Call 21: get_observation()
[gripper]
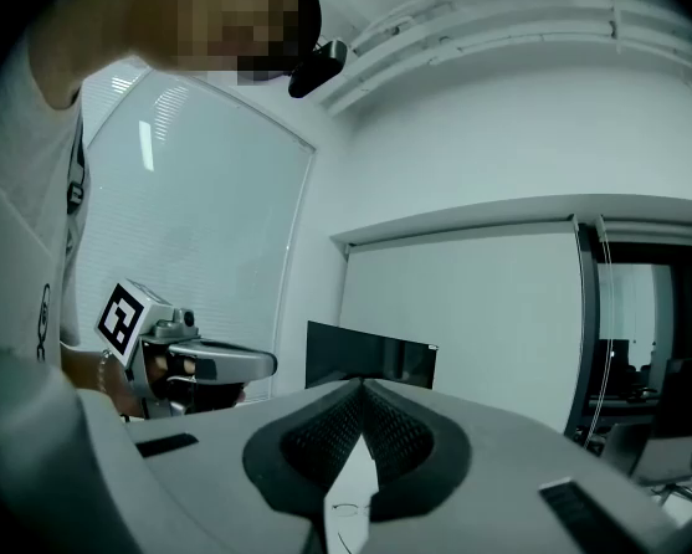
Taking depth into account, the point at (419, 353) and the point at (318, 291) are 0.851m apart.
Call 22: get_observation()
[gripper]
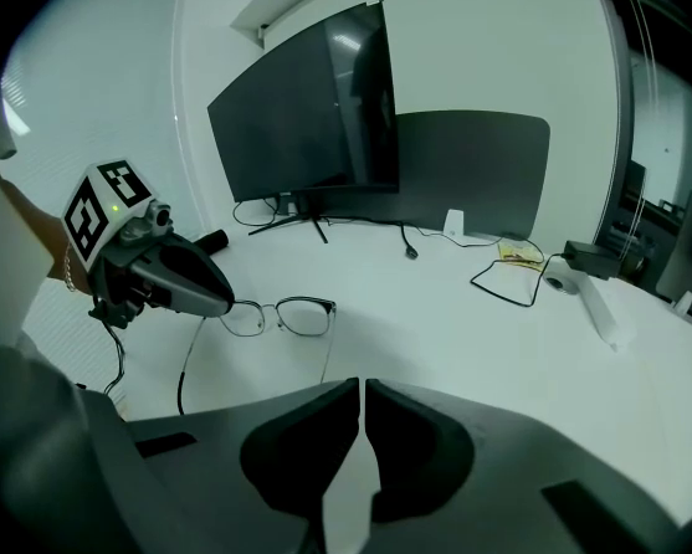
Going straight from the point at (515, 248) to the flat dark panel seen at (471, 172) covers 0.180m.
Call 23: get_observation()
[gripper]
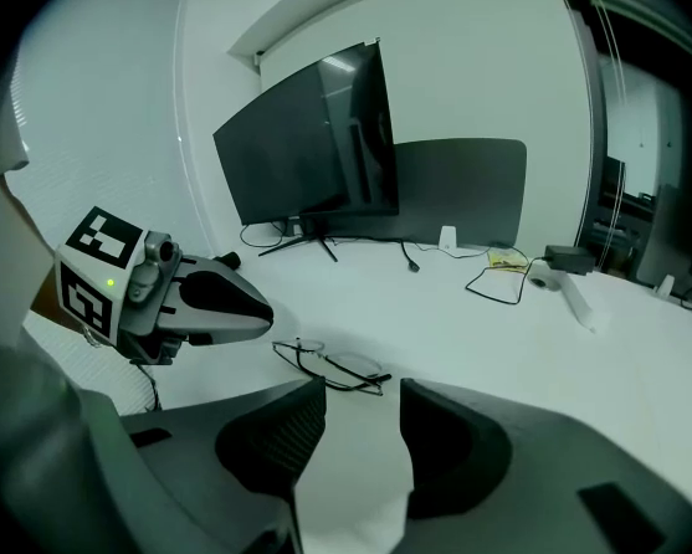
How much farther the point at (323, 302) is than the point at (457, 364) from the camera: 0.160m.
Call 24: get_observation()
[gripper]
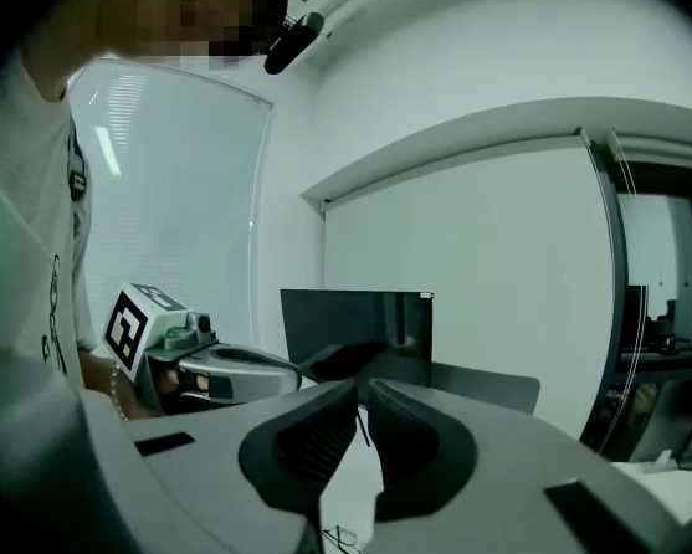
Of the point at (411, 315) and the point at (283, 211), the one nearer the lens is the point at (411, 315).
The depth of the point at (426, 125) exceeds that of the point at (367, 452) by 0.147m.
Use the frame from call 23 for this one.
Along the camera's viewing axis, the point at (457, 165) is 0.339m out.
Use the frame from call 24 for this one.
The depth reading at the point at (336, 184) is 1.002m.
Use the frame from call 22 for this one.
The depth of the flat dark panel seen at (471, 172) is 0.296m.
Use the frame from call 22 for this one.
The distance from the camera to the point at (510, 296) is 0.202m.
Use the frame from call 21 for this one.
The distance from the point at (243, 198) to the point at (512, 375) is 1.608m.
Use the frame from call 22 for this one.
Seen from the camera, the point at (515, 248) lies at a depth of 0.295m.
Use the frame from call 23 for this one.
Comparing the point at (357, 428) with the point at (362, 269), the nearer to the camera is the point at (357, 428).
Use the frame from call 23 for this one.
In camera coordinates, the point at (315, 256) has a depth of 0.538m.
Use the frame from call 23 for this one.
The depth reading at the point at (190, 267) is 0.165m.
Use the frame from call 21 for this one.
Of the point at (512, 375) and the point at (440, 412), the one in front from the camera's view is the point at (440, 412).
